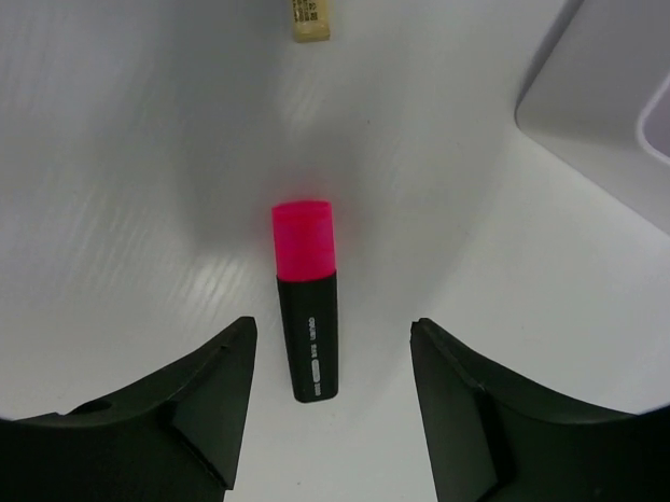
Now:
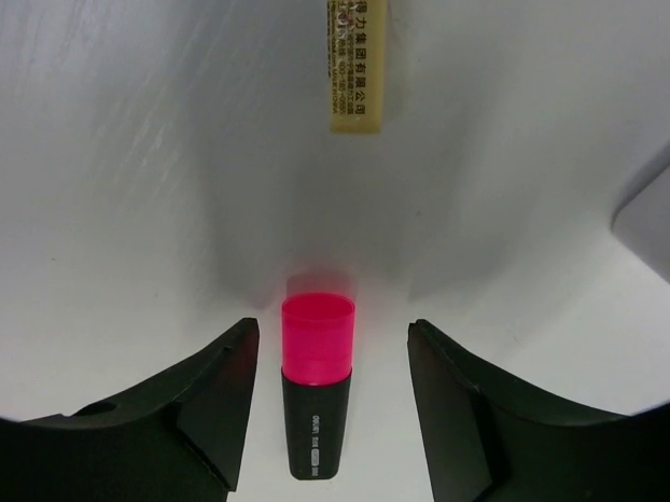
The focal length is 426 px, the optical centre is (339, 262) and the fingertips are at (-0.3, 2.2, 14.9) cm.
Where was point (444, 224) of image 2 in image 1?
[390, 130]
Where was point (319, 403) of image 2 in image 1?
[312, 301]
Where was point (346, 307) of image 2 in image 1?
[323, 204]
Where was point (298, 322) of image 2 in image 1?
[285, 216]
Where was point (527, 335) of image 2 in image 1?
[473, 227]
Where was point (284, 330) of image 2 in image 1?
[275, 228]
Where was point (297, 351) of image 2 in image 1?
[288, 249]
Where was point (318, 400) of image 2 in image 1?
[311, 298]
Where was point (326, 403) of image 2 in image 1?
[319, 301]
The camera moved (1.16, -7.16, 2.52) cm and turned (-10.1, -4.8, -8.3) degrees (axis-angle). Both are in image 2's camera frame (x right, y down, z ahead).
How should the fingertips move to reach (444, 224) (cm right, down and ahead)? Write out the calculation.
Match in image 1: (390, 130)
Lens distortion: small
Without the rotation = (390, 130) rotated by (10.1, 4.8, 8.3) degrees = (458, 52)
Disparity in y = 52 - 224 = -172 px
Pixels from centre = 52 - 262 = -210 px
Depth = (focal length * move down - pixels from centre * move ahead) / disparity = (426 * (-7.16) - (-210) * 2.52) / (-172) = (-3050.16 - (-529.2)) / (-172) = -2520.96 / (-172) = 14.7 cm
Right of the camera = (x - centre x) * depth / focal length = (444 - 339) * 14.7 / 426 = 3.6 cm
Down from the camera = (y - centre y) * depth / focal length = (224 - 262) * 14.7 / 426 = -1.3 cm
From the fingertips = (right, down, depth) - fingertips = (3.6, -1.3, 14.7) - (-0.3, 2.2, 14.9) = (3.9, -3.5, -0.2) cm
Is that point where the fingertips would close? no
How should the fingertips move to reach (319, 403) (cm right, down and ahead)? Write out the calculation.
Match in image 1: (312, 301)
Lens distortion: small
Without the rotation = (312, 301) rotated by (10.1, 4.8, 8.3) degrees = (348, 224)
Disparity in y = 224 - 403 = -179 px
Pixels from centre = 224 - 262 = -38 px
Depth = (focal length * move down - pixels from centre * move ahead) / disparity = (426 * (-7.16) - (-38) * 2.52) / (-179) = (-3050.16 - (-95.76)) / (-179) = -2954.4 / (-179) = 16.5 cm
Right of the camera = (x - centre x) * depth / focal length = (319 - 339) * 16.5 / 426 = -0.8 cm
Down from the camera = (y - centre y) * depth / focal length = (403 - 262) * 16.5 / 426 = 5.5 cm
From the fingertips = (right, down, depth) - fingertips = (-0.8, 5.5, 16.5) - (-0.3, 2.2, 14.9) = (-0.5, 3.3, 1.6) cm
Is that point where the fingertips would close? no
